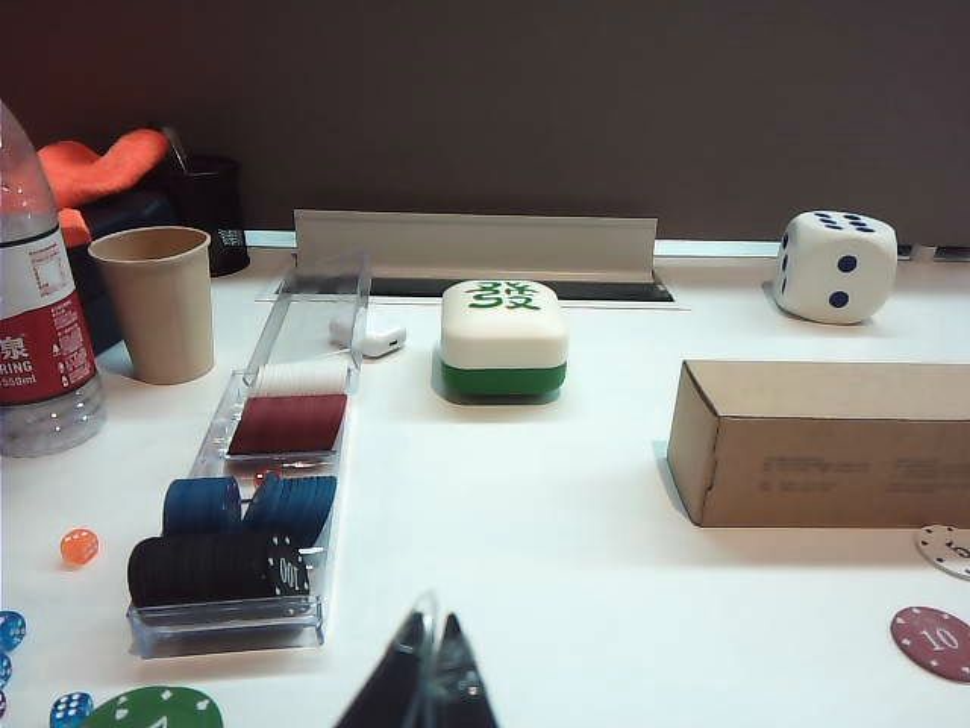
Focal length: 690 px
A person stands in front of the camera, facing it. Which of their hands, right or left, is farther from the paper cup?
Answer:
Left
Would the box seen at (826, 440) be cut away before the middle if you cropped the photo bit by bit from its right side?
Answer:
Yes
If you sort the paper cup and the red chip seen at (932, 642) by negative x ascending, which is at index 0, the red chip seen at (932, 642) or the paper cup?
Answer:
The red chip
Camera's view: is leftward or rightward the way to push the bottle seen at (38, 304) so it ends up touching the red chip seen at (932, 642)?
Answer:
Rightward
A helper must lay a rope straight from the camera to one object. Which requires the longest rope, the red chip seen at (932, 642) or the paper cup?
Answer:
The paper cup
